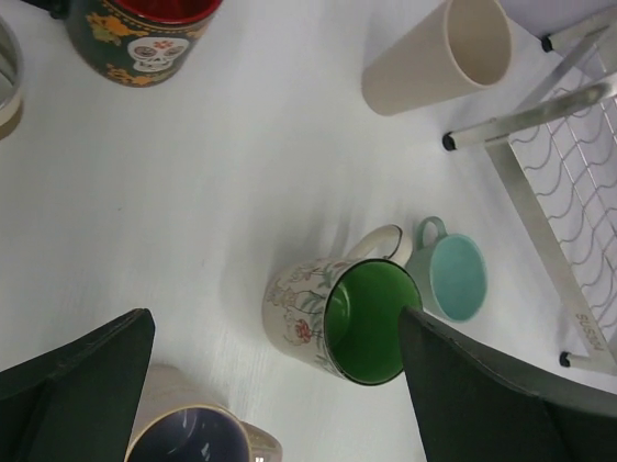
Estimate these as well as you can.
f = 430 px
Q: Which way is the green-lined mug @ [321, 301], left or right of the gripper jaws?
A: right
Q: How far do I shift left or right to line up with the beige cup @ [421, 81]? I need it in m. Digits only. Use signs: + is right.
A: +0.135
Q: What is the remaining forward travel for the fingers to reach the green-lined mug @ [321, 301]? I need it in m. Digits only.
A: 0.110
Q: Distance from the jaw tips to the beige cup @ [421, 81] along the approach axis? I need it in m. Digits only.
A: 0.304
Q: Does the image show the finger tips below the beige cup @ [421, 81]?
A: yes
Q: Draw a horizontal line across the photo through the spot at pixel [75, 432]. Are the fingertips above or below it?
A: above
